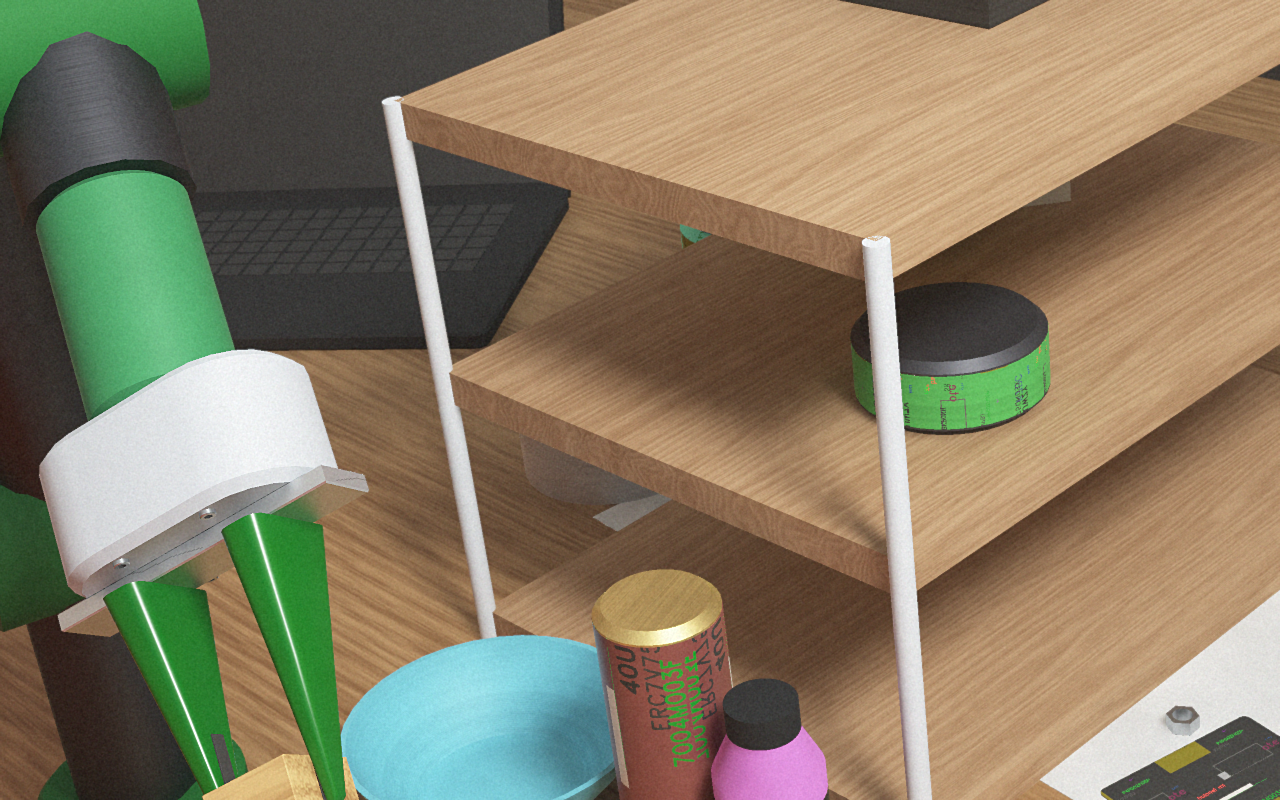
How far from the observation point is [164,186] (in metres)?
0.70

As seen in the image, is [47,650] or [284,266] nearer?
[47,650]

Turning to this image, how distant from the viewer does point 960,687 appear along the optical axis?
1018mm

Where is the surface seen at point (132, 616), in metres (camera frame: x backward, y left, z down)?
(-0.658, 0.149, 0.064)

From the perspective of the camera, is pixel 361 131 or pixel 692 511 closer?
pixel 692 511

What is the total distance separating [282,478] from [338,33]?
103.9 cm

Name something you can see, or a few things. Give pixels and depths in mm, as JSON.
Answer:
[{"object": "nut", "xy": [1182, 720], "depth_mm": 1004}]

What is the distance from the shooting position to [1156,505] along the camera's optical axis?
3.722 ft

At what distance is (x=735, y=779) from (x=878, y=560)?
0.10m

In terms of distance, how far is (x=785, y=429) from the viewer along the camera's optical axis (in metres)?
0.97

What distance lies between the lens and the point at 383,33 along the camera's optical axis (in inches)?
64.04

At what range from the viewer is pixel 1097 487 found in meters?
1.16

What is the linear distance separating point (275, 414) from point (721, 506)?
32.3 cm

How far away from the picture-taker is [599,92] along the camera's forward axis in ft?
3.20

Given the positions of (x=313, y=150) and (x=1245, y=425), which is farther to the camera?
(x=313, y=150)

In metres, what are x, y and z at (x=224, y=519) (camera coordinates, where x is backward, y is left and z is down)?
(-0.655, 0.122, 0.035)

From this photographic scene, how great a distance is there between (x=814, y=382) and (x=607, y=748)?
0.19 meters

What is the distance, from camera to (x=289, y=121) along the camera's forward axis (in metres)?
1.65
